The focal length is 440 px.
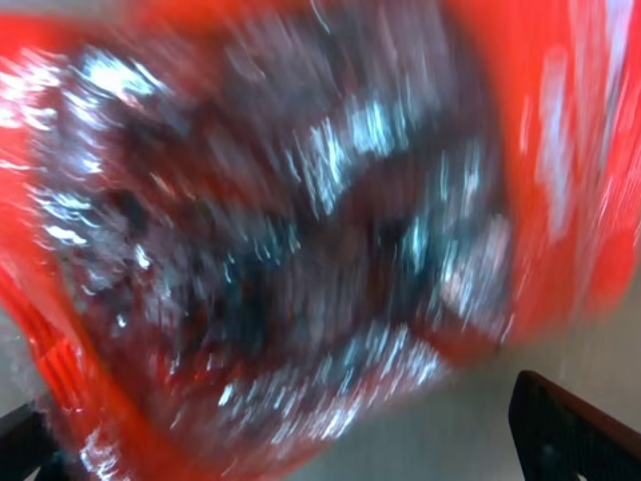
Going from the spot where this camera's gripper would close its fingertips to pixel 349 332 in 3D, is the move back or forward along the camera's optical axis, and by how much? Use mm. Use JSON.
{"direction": "forward", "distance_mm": 31}

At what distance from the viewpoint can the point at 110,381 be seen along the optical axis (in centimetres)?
10.3

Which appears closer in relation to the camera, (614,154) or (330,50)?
(330,50)

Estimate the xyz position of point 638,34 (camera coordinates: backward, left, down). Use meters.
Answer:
(-0.122, -0.089, -0.058)

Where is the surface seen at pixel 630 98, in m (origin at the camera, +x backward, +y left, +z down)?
(-0.130, -0.092, -0.042)

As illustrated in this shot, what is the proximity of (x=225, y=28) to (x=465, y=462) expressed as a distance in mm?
177

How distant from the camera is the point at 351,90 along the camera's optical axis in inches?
4.02

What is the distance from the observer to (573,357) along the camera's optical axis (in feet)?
0.57

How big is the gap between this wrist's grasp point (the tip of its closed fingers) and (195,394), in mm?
36

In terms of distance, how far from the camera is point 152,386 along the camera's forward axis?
0.354ft

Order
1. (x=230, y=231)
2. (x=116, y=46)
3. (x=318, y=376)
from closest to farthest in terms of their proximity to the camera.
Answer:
(x=116, y=46), (x=230, y=231), (x=318, y=376)

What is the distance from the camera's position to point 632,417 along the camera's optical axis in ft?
0.69

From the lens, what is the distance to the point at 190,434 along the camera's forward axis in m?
0.12

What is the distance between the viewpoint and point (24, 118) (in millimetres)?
81

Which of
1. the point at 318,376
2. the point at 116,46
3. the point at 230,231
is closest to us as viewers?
the point at 116,46

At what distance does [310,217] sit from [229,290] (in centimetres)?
2.7

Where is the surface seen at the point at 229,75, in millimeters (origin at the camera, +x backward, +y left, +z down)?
(-91, 19, -35)

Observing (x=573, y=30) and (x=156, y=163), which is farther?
(x=573, y=30)

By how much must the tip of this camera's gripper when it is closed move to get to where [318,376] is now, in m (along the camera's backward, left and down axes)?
(-0.033, -0.003, 0.006)

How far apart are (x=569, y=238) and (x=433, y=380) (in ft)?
0.21

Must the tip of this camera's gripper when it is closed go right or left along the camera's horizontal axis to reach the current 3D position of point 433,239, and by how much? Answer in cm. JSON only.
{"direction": "right", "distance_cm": 3.5}

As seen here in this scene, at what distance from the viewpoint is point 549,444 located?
0.08 meters

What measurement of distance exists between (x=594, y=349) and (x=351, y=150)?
0.461 feet

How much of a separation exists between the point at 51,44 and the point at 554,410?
114 mm

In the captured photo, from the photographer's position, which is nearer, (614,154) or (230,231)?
(230,231)

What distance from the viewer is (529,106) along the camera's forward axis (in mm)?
120

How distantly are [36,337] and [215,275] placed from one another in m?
0.04
